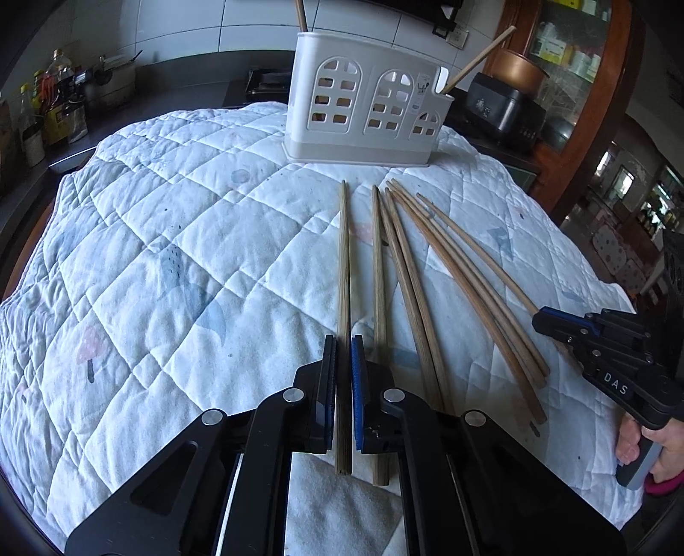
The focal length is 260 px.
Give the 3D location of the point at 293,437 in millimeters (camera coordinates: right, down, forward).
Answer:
(-14, 44, 62)

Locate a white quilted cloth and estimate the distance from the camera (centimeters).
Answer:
[170, 239], 16.2 centimeters

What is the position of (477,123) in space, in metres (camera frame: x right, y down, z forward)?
(0.504, -0.585, 0.791)

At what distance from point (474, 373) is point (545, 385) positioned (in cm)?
7.2

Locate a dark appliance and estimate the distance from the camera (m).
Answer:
[505,107], 0.655 m

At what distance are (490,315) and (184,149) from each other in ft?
1.197

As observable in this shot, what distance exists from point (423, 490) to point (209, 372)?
0.368ft

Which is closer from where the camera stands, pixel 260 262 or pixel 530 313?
pixel 260 262

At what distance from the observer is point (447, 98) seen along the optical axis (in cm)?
24.9

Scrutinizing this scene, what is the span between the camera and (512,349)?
0.519ft

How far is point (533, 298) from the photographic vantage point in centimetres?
20.1

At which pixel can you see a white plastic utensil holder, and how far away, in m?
(364, 111), 0.236 m

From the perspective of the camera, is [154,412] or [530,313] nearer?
[154,412]

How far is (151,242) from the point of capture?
156 mm

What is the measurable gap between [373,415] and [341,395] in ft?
0.163

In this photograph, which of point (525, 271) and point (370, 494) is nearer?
point (370, 494)

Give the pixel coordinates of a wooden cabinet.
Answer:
(599, 86)

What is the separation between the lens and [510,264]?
227 millimetres

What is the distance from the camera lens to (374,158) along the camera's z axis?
288 millimetres

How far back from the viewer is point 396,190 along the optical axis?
25.3 centimetres

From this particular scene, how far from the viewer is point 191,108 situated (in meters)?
0.428
